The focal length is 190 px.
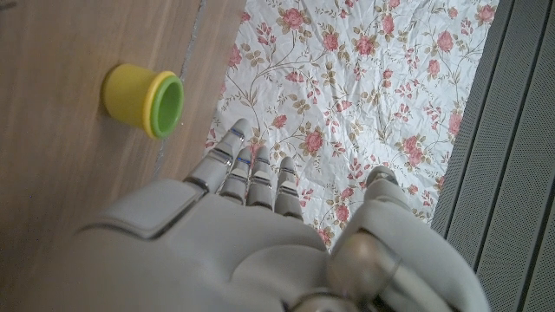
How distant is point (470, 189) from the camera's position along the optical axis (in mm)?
1248

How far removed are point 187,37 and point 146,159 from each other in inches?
5.92

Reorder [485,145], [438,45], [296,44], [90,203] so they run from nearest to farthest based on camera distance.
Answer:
[90,203]
[296,44]
[438,45]
[485,145]

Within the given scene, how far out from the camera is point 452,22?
65.8 cm

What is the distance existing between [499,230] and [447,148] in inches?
34.69

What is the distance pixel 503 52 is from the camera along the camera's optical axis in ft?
4.190

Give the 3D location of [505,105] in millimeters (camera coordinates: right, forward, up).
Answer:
(1428, 1226, 338)

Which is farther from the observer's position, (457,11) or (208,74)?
(457,11)

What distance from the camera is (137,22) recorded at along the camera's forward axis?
0.510 feet

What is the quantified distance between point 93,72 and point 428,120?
32.86 inches

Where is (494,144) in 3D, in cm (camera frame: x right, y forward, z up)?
(135.1, 121.6, 10.8)

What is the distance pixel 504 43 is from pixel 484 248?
1234 mm

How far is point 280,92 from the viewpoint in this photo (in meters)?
0.560

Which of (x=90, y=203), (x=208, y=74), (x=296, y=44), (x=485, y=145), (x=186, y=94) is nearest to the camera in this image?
(x=90, y=203)

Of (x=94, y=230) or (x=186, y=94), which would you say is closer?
(x=94, y=230)

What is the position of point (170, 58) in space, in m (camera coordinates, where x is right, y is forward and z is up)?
(-0.126, 0.220, 0.110)

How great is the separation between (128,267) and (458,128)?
0.943 metres

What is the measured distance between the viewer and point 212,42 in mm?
342

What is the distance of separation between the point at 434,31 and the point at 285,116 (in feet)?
1.901

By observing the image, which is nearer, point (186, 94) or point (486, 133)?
point (186, 94)

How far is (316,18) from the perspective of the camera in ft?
1.858

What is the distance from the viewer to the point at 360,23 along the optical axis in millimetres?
593

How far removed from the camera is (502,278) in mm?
1029
